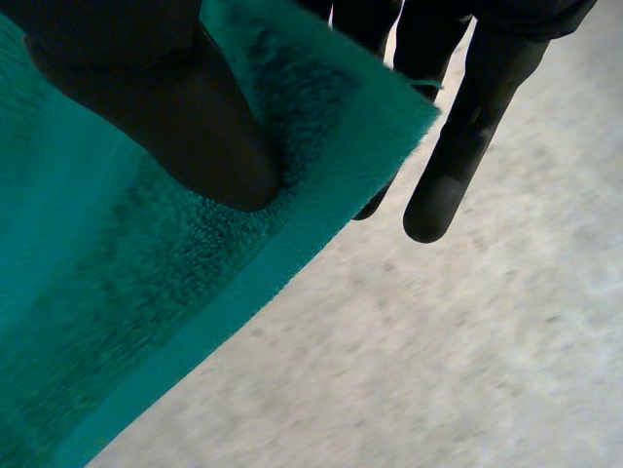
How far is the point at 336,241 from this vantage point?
56.6 cm

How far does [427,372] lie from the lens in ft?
1.795

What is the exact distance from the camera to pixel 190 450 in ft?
1.457

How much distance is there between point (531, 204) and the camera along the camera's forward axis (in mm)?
686

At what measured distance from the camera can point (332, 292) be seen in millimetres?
542

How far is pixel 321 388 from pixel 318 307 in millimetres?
105

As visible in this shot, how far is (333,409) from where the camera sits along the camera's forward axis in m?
0.499

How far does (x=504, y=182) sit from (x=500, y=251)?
0.131 metres

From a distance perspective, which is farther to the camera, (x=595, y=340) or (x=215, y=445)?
(x=595, y=340)

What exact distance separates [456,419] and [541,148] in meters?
0.523

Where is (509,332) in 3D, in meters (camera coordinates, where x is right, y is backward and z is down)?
(0.318, -0.601, 0.161)

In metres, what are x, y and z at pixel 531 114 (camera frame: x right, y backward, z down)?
(0.440, -0.748, -0.228)

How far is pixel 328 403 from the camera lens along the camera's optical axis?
19.68 inches

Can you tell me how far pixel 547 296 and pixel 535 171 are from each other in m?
0.235

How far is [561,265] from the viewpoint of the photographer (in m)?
0.665

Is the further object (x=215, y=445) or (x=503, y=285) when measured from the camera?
(x=503, y=285)
